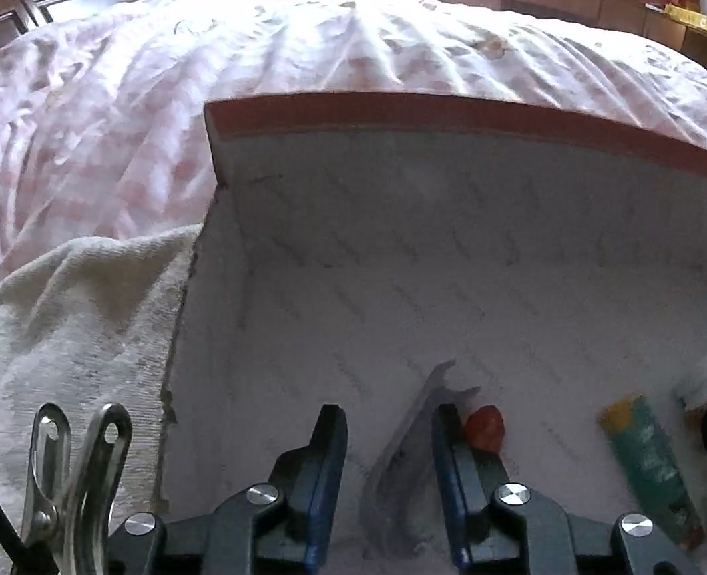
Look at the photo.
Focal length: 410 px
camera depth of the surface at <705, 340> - 168 millimeters
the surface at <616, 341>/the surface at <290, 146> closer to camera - the surface at <290, 146>
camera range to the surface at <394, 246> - 189 millimeters
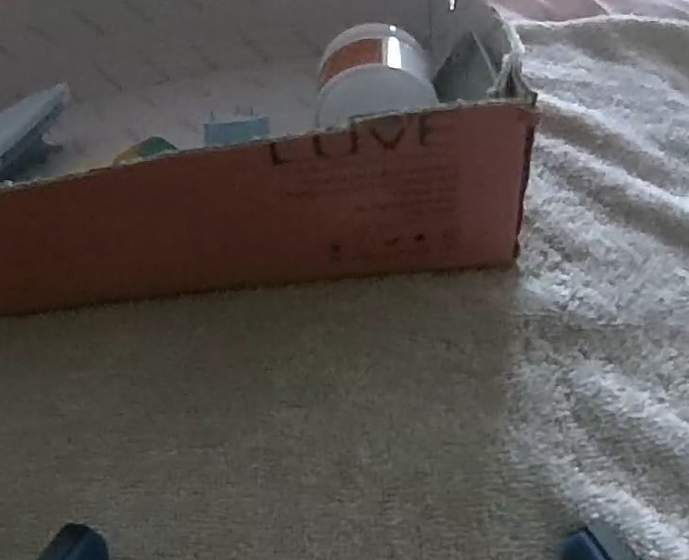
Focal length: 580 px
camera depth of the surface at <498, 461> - 121 millimeters
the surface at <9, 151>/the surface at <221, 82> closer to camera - the surface at <9, 151>
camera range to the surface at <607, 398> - 129 millimeters
